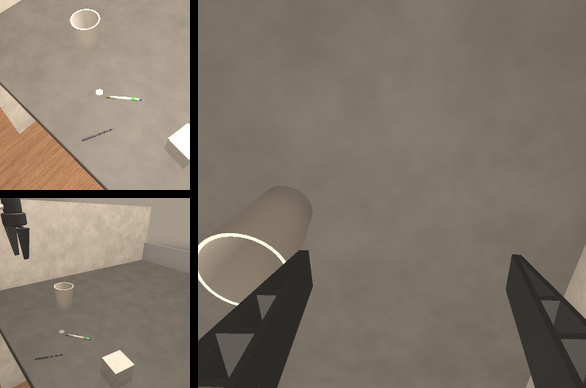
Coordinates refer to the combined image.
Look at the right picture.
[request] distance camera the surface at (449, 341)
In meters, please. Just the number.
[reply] 0.447
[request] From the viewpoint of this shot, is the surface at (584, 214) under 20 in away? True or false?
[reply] True
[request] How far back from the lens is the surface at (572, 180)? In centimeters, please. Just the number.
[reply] 32.5
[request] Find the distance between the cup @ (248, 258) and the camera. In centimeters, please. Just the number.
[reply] 33.5
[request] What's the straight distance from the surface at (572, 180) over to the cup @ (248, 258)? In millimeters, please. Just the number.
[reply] 313
